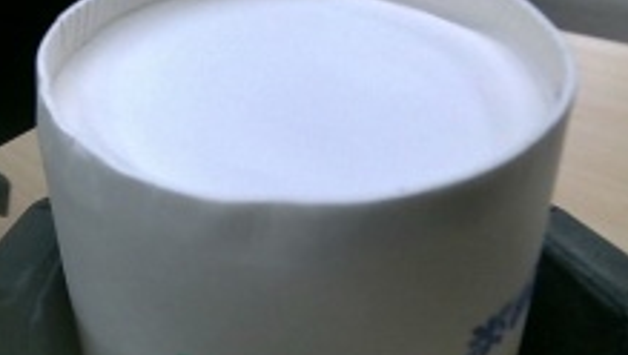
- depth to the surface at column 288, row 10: 3.4 in
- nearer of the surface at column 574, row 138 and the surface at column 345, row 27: the surface at column 345, row 27
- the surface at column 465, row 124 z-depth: 2.7 in
